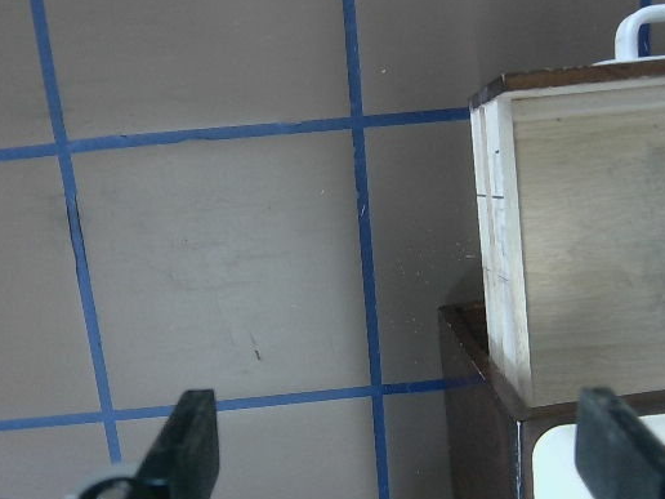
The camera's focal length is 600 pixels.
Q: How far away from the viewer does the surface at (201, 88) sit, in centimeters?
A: 48.6
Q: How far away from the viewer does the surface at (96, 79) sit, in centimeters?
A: 48.4
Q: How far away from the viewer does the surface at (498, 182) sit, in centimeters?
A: 34.4
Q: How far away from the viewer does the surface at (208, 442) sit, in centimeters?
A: 13.7
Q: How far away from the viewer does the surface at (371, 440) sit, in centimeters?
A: 54.6
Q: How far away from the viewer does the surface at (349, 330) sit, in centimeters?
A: 52.6
